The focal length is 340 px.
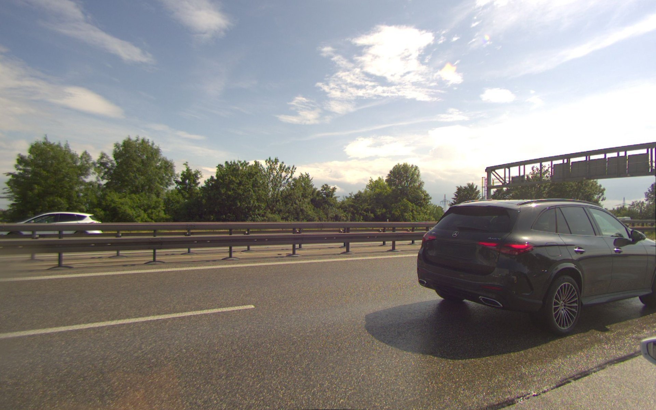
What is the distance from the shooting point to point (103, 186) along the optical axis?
3341cm

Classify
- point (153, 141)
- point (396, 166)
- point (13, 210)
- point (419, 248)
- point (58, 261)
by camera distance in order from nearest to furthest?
point (419, 248)
point (58, 261)
point (13, 210)
point (153, 141)
point (396, 166)

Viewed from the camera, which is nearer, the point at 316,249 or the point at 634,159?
the point at 316,249

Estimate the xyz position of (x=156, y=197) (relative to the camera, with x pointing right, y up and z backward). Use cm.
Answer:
(-1633, 91, -3168)

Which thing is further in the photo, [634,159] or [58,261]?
[634,159]

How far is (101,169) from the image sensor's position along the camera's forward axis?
32953mm

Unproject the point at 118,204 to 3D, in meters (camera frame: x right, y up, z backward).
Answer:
(-18.85, 0.23, -29.83)

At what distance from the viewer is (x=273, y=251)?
36.0ft

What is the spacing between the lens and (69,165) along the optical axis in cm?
2948

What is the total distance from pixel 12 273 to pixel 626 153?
4523cm

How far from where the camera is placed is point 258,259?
9.28 metres

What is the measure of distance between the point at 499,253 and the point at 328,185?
3956 cm

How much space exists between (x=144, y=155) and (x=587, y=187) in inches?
2671

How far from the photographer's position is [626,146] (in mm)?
33401

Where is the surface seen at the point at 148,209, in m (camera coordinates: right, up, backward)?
(-16.81, -0.15, -31.06)

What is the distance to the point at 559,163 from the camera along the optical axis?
39.1 metres

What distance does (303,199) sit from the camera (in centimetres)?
3840

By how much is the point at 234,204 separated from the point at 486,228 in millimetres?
32482

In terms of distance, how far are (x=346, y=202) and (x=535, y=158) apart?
77.2 feet

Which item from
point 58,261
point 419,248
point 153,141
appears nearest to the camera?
point 419,248

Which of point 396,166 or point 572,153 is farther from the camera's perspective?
point 396,166

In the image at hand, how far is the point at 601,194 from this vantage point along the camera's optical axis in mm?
64268

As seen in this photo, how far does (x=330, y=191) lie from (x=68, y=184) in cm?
2665
